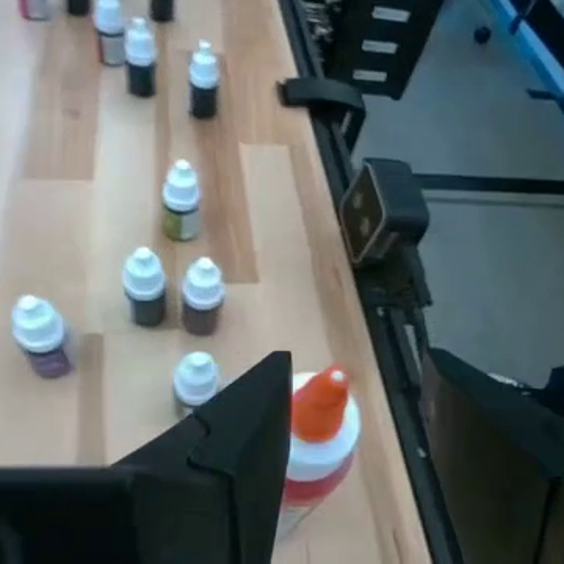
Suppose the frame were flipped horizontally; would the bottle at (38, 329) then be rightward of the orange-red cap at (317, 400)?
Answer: Yes
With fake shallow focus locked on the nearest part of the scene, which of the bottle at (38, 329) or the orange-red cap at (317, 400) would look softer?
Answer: The bottle
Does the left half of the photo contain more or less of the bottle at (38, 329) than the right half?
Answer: More
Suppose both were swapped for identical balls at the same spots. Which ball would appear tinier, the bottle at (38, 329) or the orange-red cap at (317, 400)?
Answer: The bottle
